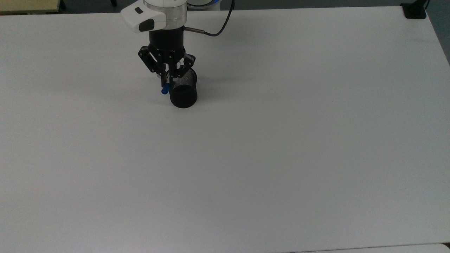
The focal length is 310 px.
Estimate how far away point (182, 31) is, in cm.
67.7
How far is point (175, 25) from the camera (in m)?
0.634
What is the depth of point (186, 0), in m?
0.625
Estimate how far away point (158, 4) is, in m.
0.595
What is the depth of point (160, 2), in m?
0.593
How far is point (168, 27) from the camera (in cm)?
63.1
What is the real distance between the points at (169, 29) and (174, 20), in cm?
3.4
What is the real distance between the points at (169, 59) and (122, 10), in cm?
14.3
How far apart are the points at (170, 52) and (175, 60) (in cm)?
2.2
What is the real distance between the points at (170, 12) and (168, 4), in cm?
1.7
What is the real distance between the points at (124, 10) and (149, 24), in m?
0.060
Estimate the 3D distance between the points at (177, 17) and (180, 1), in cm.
3.2
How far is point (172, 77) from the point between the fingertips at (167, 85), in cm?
4.0
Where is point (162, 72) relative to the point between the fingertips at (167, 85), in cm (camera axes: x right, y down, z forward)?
-0.6, -2.5, -3.7
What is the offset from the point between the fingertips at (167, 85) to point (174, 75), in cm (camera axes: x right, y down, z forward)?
2.3, -1.7, -4.1
